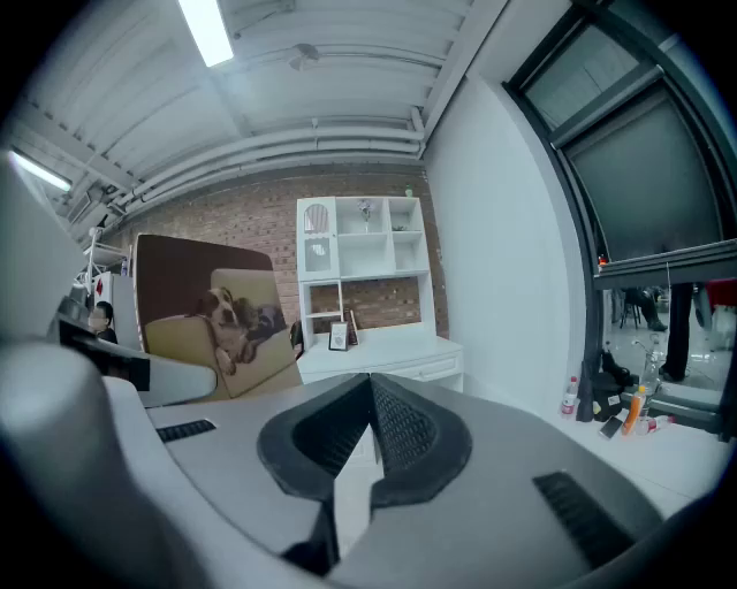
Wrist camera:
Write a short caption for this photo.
Wrist view of a room with a dog picture
Please report the distance between the lens and point (491, 235). Answer in cm.
105 centimeters.
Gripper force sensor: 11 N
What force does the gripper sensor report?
11 N
Depth reading at point (426, 257) in cm?
135 centimeters.
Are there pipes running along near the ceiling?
Yes, pale pipes run along just below the ceiling.
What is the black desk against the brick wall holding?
The desk is white; it holds a picture frame.
Check which of point (319, 228) and point (317, 157) is farther from the camera.
Point (317, 157).
distance from camera to the brick wall near (387, 301) in cm?
161 centimeters.
